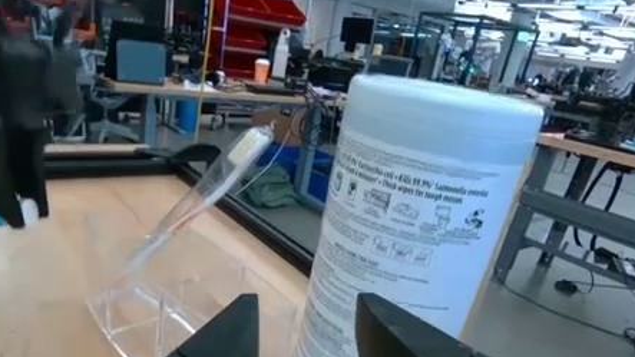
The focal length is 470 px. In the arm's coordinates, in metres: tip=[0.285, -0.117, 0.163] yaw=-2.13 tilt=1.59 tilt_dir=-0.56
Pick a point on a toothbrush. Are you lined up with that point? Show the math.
Toothbrush: pixel (217, 187)
Spot straight below the gripper: below the picture
Offset right in the picture ≈ -0.040 m
Offset up in the picture ≈ 0.253 m
Picture right, in the arm's axes = (cos(yaw), sin(yaw)) = (cos(-2.13), sin(-2.13)) = (-0.531, -0.848)
Picture up, in the arm's axes = (-sin(yaw), cos(yaw)) = (0.848, -0.531)
Move = offset right × picture right + offset up × picture up = -0.040 × (-0.531, -0.848) + 0.253 × (0.848, -0.531) = (0.236, -0.100) m
Goal = tip + move = (0.285, -0.117) + (0.236, -0.100) = (0.521, -0.217) m
Distance to move = √(0.236² + (-0.100)²) = 0.256 m
Lined up (within 0.02 m)? 0.256 ≥ 0.02, so no
